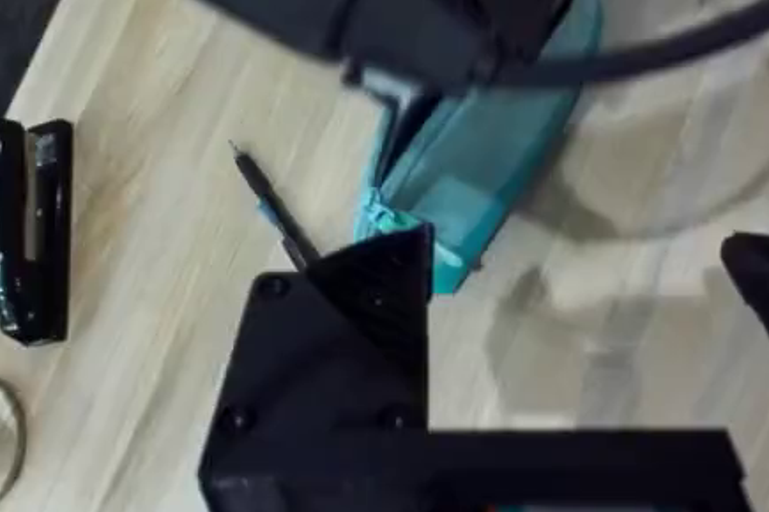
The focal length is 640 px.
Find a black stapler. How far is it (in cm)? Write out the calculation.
Position in the image: (23, 228)
Edges: (19, 341), (25, 129)
Apparent span = sqrt((25 - 19)^2 + (341 - 129)^2) = 212 px
Real span ≈ 16.7 cm
Distance from the camera = focal length * real span / apparent span = 640 * 16.7 / 212 = 50.4 cm
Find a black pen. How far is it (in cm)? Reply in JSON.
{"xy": [271, 202], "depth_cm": 46.3}
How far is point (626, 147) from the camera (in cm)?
39.4
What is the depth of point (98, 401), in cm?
48.2
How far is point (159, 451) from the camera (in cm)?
45.5
